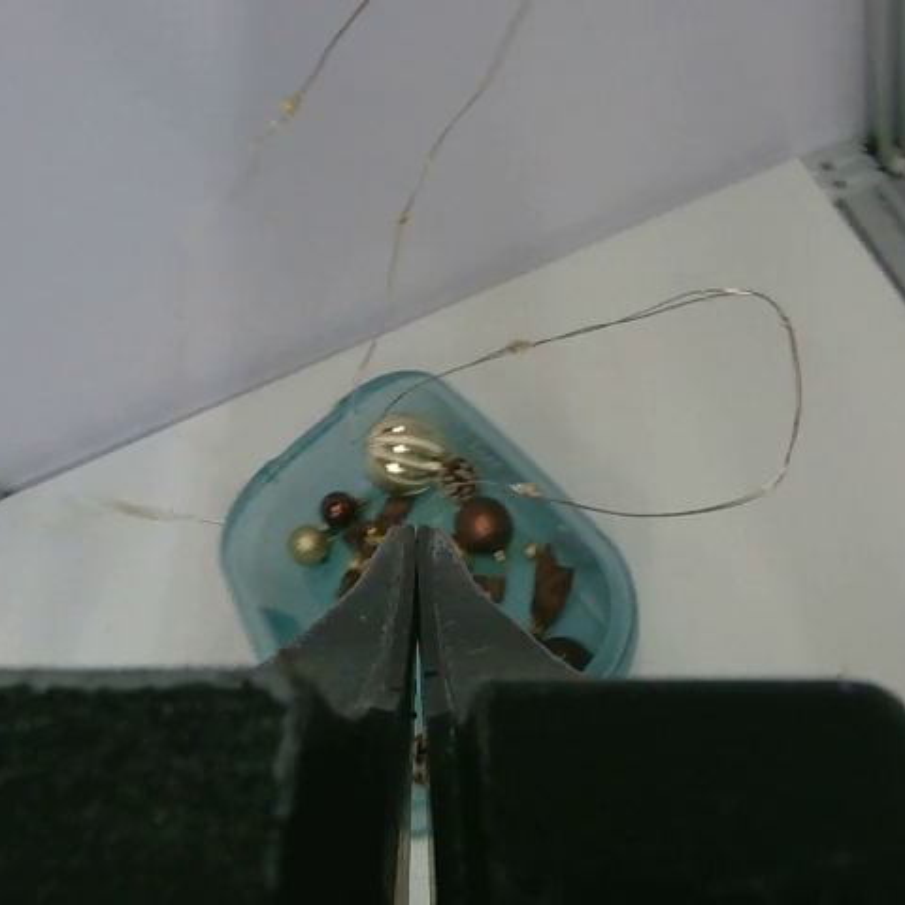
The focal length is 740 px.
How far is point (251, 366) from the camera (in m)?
0.913
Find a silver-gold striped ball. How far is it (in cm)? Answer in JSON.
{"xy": [404, 444], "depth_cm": 64.1}
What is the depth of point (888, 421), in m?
0.522
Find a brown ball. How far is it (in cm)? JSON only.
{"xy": [483, 519], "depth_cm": 58.5}
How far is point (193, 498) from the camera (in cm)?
85.0
